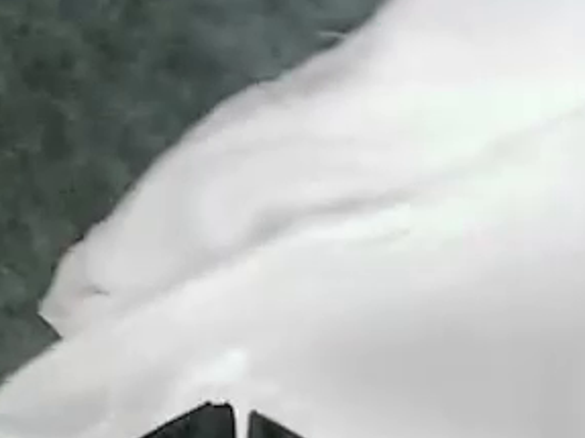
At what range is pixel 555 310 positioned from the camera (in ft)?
0.530

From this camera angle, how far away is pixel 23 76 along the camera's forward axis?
15.0 centimetres

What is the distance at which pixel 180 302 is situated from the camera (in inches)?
6.04

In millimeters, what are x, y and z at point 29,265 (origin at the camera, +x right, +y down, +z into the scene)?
(-47, 8, 164)

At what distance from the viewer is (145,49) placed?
0.147 metres

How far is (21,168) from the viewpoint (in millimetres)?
156

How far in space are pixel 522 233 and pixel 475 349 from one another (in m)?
0.022

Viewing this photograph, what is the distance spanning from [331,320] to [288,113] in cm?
3.5

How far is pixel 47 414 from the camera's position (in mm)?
171

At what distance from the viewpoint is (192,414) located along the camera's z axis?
0.130 meters

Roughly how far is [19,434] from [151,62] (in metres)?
0.079

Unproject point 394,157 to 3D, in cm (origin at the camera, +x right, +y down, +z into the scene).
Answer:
(1.6, -0.9, 14.4)

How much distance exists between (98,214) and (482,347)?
0.070 m

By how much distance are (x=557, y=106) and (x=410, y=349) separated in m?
0.046

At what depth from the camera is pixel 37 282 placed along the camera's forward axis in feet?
0.543

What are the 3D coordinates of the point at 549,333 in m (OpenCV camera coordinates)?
(0.046, 0.020, 0.162)

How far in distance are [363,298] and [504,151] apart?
33mm

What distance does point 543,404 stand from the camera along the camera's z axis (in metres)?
0.164
